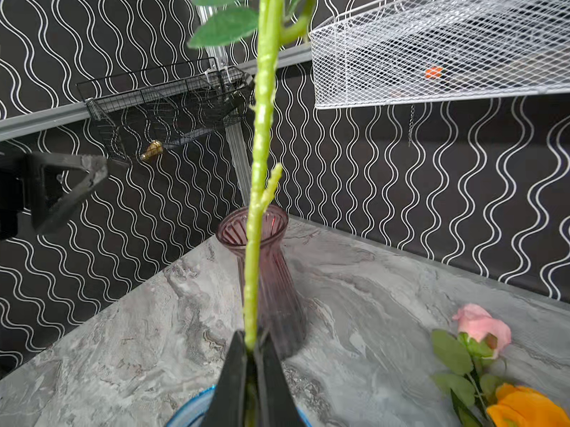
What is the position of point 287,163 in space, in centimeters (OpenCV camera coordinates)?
(0.2, -13.9, 71.9)

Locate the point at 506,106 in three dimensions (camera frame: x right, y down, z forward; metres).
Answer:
(0.323, -0.148, 0.400)

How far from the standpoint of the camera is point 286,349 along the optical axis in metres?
0.378

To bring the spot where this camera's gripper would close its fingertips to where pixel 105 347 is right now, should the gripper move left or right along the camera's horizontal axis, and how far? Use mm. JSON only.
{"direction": "left", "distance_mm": 338}

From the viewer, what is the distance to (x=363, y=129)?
54.8 centimetres

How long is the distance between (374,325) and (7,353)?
28.84 inches

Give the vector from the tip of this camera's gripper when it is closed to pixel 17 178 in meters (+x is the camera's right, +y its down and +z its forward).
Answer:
(-0.202, -0.076, 0.069)

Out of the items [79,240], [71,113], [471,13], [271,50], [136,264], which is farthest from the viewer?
[136,264]

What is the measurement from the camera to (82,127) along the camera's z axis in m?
0.454

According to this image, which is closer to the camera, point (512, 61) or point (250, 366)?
point (250, 366)

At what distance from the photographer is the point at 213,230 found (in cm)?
80.0

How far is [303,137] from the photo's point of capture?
649 mm

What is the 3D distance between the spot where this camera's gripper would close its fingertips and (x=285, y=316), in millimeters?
277

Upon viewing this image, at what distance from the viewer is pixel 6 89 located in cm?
35.7

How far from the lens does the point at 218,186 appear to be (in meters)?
0.774

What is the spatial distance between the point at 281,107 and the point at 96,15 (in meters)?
0.445

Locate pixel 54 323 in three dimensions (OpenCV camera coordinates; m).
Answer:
(-0.532, 0.239, 0.487)

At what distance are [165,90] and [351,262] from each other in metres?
0.584

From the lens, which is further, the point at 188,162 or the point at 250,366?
the point at 188,162

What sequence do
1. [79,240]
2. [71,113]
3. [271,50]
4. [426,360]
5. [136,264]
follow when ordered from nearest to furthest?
[271,50], [426,360], [71,113], [79,240], [136,264]

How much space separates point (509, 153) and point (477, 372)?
298 millimetres

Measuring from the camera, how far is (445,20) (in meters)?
0.321

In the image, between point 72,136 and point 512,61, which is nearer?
point 512,61

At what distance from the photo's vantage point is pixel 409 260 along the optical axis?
53.5 cm

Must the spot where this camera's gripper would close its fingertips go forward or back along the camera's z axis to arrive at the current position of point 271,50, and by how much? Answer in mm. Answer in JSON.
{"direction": "back", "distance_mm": 31}

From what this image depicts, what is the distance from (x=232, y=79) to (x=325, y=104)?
14.72 inches

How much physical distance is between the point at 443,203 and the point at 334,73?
311 mm
